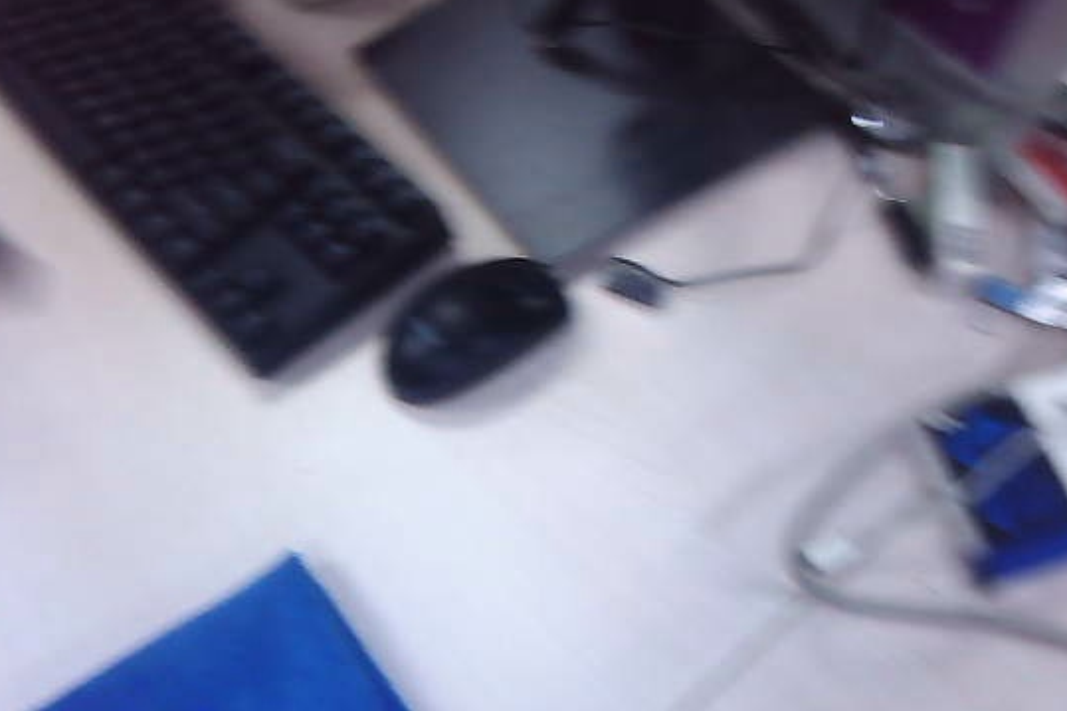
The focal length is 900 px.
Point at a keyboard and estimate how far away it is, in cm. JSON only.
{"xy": [268, 210], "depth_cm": 50.9}
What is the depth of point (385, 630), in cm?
44.1
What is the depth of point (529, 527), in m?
0.463
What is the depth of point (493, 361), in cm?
48.1
